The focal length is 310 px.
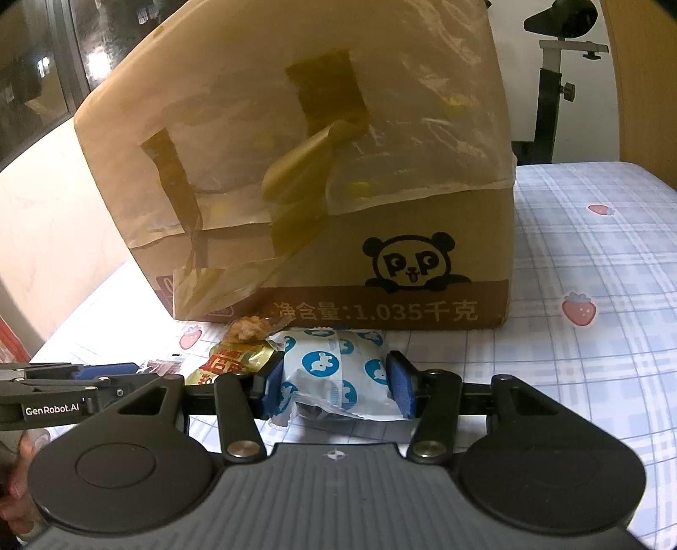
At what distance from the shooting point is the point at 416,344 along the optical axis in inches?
7.16

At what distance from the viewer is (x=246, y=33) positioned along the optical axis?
4.13 inches

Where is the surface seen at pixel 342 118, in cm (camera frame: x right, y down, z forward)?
(0.3, -7.0, 12.4)

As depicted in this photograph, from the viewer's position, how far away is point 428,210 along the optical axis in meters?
0.140

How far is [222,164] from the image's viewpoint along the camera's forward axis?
0.510 ft

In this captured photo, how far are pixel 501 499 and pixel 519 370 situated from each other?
12.5cm

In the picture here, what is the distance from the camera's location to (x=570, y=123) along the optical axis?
0.765 meters

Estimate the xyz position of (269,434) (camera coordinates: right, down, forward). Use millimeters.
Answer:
(-35, 81, 152)

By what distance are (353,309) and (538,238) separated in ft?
0.563

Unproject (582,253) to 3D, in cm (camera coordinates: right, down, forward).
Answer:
(19.3, -2.1, 19.3)

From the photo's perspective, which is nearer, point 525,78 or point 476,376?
point 476,376

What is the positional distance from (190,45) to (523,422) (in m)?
0.197

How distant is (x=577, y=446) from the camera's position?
4.5cm

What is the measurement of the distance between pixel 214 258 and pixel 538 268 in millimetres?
229

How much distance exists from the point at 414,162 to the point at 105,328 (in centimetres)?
40.9

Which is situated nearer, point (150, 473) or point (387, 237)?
point (150, 473)

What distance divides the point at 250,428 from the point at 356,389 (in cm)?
6.5

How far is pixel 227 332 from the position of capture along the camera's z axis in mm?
238

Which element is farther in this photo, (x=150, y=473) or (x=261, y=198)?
(x=261, y=198)

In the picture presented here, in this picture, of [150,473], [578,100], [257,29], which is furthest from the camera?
[578,100]

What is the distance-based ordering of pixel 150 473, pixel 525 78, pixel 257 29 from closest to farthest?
pixel 150 473, pixel 257 29, pixel 525 78

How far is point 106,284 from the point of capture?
47.7cm

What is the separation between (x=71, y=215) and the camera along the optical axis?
842 mm
